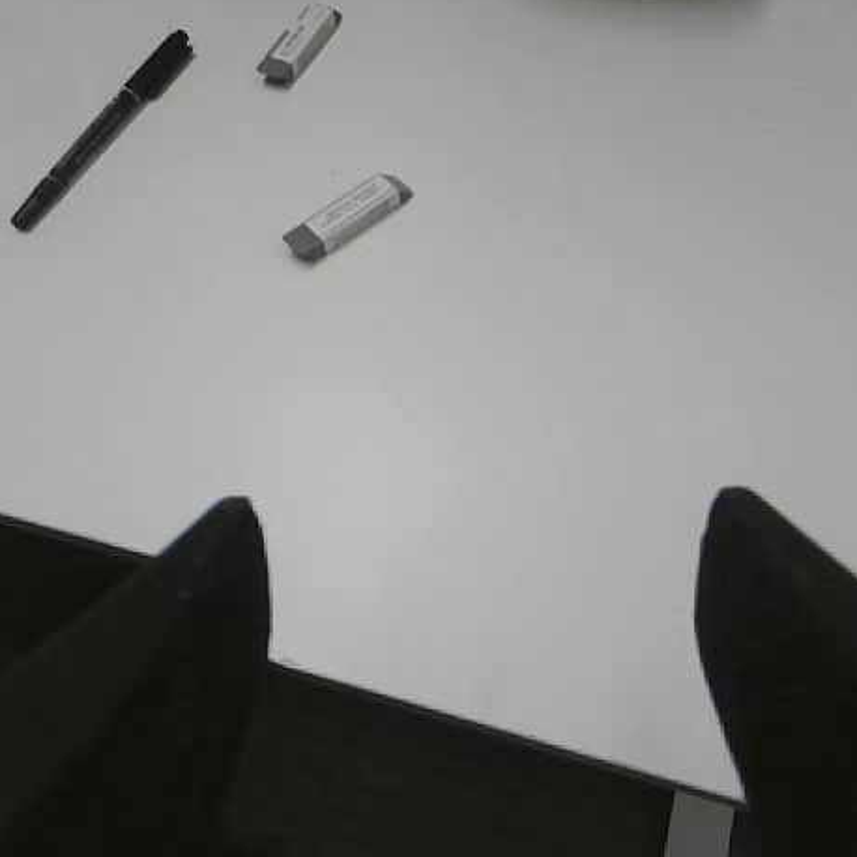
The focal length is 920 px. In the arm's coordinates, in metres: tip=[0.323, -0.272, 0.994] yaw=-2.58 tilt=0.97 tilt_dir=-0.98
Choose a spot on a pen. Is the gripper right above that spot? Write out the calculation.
Pen: pixel (100, 128)
Going straight down, the gripper lands at: (512, 785)
Error right in the picture ≈ -0.191 m
Error up in the picture ≈ 0.297 m
Picture right, in the arm's axes = (cos(yaw), sin(yaw)) = (cos(-2.58), sin(-2.58)) = (-0.846, -0.533)
Picture up, in the arm's axes = (-sin(yaw), cos(yaw)) = (0.533, -0.846)
Move = error right * picture right + error up * picture up = -0.191 * (-0.846, -0.533) + 0.297 * (0.533, -0.846) = (0.320, -0.149) m
Target = tip + move = (0.323, -0.272) + (0.320, -0.149) = (0.643, -0.421) m
Length of the move = sqrt(0.320^2 + (-0.149)^2) = 0.353 m
Lined up (within 0.02 m)? 0.353 >= 0.02, so no
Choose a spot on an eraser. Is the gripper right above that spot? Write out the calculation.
Eraser: pixel (345, 214)
Going straight down, the gripper lands at: (512, 785)
Error right in the picture ≈ -0.069 m
Error up in the picture ≈ 0.238 m
Picture right, in the arm's axes = (cos(yaw), sin(yaw)) = (cos(-2.58), sin(-2.58)) = (-0.846, -0.533)
Picture up, in the arm's axes = (-sin(yaw), cos(yaw)) = (0.533, -0.846)
Move = error right * picture right + error up * picture up = -0.069 * (-0.846, -0.533) + 0.238 * (0.533, -0.846) = (0.185, -0.165) m
Target = tip + move = (0.323, -0.272) + (0.185, -0.165) = (0.508, -0.437) m
Length of the move = sqrt(0.185^2 + (-0.165)^2) = 0.248 m
Lined up (within 0.02 m)? 0.248 >= 0.02, so no
